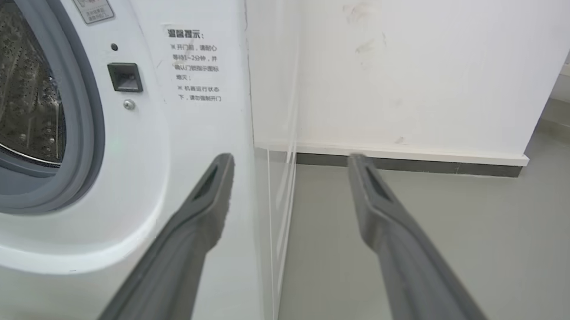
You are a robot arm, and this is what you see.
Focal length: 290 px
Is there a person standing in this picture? No, nobody is visible.
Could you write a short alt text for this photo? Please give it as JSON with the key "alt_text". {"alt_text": "Two grey gripper fingers in front of a white front-loading washing machine, with a white wall and grey floor beyond."}
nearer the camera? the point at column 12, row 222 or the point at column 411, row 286 The point at column 411, row 286
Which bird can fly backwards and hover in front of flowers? The hummingbird.
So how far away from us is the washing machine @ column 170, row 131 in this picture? 0.215 m
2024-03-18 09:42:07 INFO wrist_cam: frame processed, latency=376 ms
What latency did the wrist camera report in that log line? The log line reports a latency of 376 ms.
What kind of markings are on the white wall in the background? The white wall has a few faint, brownish smudges and scuffs.
